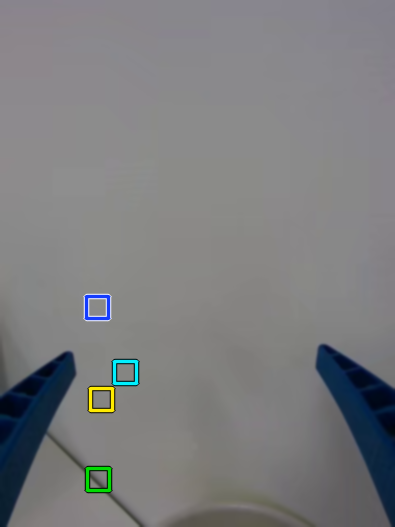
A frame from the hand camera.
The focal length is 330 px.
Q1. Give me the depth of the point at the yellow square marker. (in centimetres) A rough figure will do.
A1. 42 cm

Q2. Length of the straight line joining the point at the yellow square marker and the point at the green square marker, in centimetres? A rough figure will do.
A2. 19 cm

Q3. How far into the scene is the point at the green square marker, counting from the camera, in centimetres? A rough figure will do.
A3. 51 cm

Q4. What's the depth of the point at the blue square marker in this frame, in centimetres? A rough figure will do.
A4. 37 cm

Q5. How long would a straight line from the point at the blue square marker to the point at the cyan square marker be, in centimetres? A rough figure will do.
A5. 8 cm

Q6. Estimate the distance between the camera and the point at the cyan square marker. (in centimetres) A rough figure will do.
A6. 37 cm

